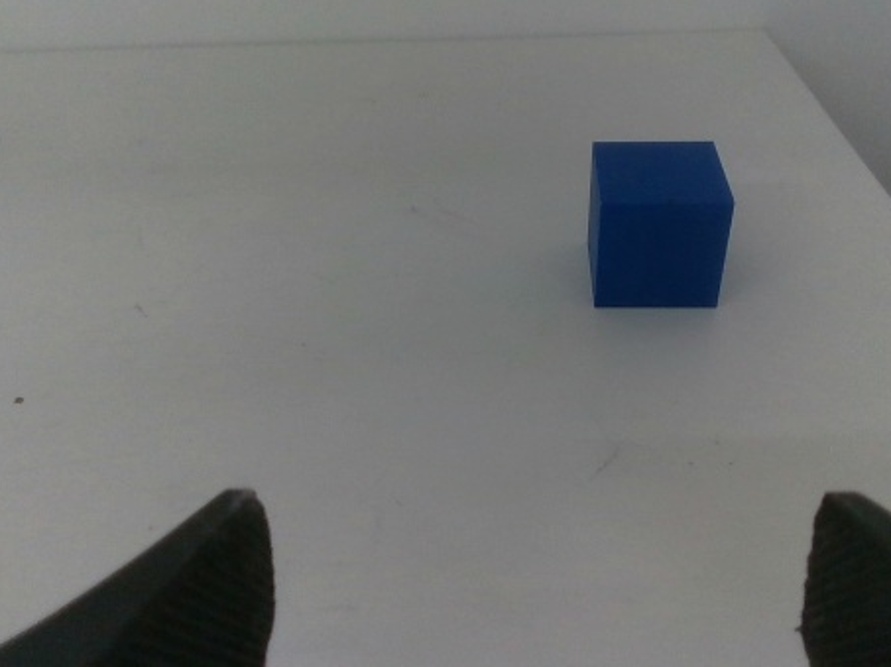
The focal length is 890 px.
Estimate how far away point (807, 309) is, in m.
0.368
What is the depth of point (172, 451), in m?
0.311
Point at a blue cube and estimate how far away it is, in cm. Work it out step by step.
Position in the image: (659, 217)
Edge pixels: (660, 142), (660, 305)
Size in pixels = 305 − 142 = 163 px
Physical size ≈ 6.9 cm
Distance from the camera = focal length × physical size / size in pixels = 890 × 6.9 / 163 = 37.7 cm
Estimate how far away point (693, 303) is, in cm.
36.9
